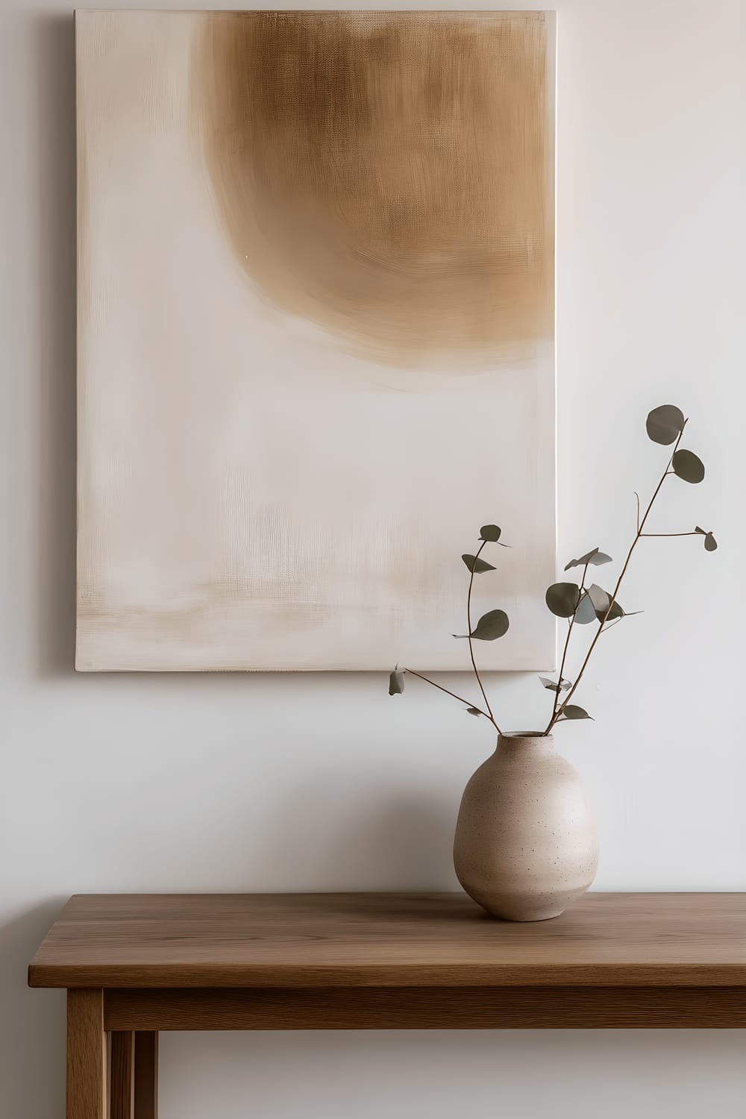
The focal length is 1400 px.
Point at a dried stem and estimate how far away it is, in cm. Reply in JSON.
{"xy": [618, 583], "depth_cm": 138.6}
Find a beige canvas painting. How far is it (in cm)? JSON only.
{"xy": [313, 338], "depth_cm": 143.6}
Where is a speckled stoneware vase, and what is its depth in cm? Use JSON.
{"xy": [524, 832], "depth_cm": 131.1}
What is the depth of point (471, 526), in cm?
143.7
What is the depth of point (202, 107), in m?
1.433
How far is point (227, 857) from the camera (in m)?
1.452
